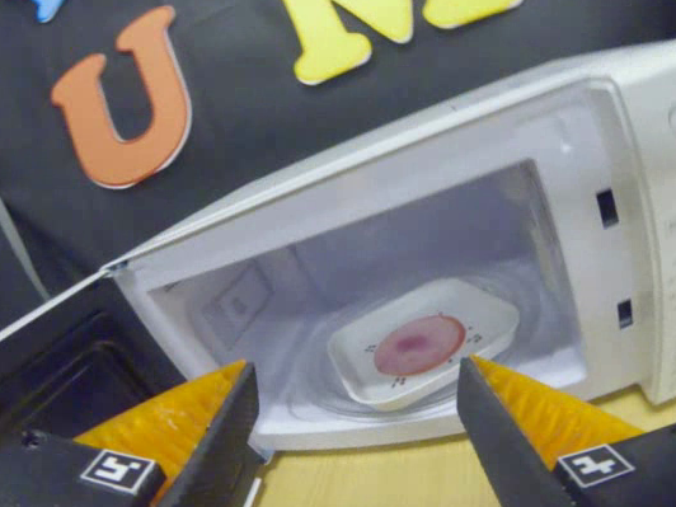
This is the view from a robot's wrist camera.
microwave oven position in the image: 667,174
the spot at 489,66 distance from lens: 45.1 centimetres
